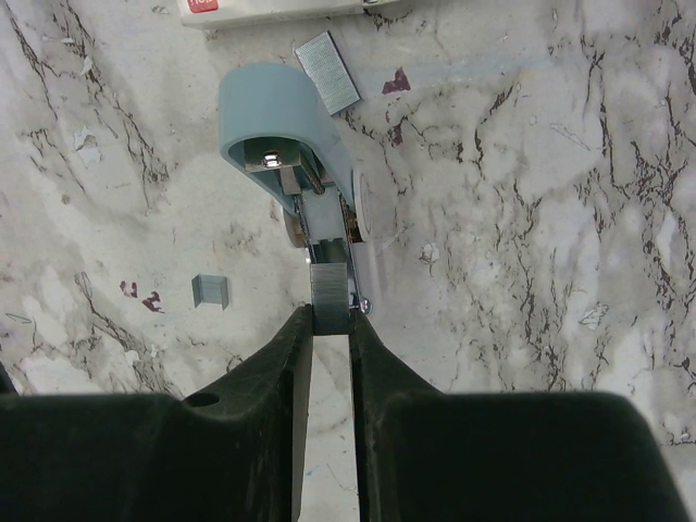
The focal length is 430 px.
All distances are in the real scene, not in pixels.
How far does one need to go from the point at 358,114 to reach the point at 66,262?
5.60 inches

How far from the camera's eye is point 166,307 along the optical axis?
18.8 cm

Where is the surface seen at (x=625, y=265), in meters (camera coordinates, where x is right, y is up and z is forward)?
(0.102, -0.001, 0.157)

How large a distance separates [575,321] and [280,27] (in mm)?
154

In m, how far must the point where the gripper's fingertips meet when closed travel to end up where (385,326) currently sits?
0.04

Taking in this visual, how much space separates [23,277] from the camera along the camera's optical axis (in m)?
0.19

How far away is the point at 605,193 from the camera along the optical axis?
14.8 cm

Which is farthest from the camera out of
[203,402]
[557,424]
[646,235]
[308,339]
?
[646,235]

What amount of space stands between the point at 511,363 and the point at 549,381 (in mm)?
18

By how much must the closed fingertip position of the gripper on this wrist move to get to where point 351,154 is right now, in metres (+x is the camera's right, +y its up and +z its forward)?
(0.006, 0.059, 0.005)

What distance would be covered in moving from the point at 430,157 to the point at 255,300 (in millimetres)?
92

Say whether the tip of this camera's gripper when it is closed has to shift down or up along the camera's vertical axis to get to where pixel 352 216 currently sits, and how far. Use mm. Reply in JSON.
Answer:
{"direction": "up", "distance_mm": 35}

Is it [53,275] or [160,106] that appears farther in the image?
[53,275]

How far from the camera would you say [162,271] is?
0.595ft

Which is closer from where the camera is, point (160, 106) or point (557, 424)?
point (557, 424)

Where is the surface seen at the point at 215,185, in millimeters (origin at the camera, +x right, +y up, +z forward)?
(-52, 30, 164)

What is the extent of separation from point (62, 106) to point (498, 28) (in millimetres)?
159

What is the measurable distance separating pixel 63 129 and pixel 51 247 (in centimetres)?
5.3

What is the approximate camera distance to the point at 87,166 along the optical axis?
0.17 metres

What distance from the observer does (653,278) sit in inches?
6.20

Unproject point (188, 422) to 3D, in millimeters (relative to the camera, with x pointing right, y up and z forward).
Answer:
(-16, -15, 41)

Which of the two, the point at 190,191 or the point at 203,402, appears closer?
the point at 203,402

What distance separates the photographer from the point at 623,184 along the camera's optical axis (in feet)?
0.48

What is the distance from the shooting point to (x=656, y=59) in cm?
13.2

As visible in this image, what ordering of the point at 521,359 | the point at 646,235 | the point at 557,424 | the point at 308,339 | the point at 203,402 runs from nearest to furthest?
the point at 557,424 < the point at 203,402 < the point at 308,339 < the point at 646,235 < the point at 521,359

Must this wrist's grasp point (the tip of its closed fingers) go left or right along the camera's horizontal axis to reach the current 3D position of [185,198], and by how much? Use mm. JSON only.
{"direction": "left", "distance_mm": 60}

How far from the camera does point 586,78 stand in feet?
0.45
